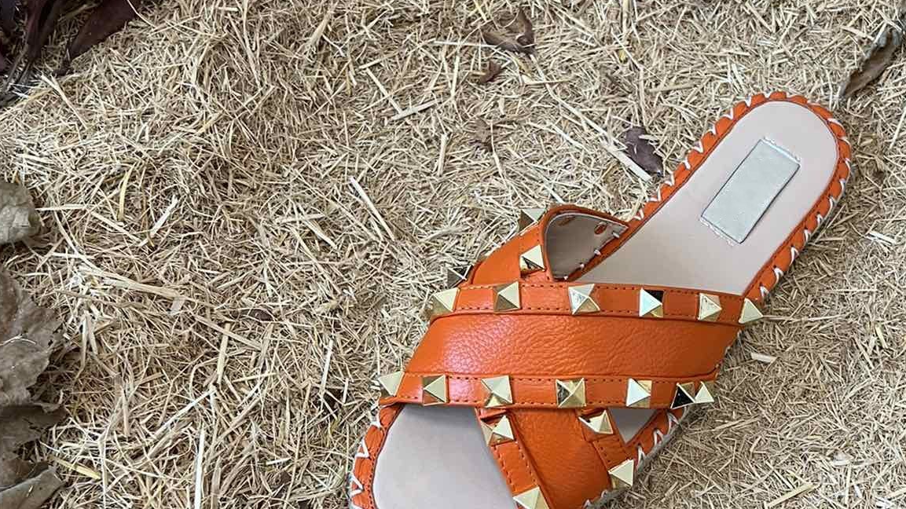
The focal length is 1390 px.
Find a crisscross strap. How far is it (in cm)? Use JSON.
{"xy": [570, 346], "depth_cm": 48.6}
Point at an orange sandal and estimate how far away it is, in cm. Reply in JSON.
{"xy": [587, 346], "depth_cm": 48.7}
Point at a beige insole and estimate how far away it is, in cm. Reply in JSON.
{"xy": [654, 256], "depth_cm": 54.4}
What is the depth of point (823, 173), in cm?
55.5
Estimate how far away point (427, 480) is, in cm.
49.5
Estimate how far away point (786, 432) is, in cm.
53.1
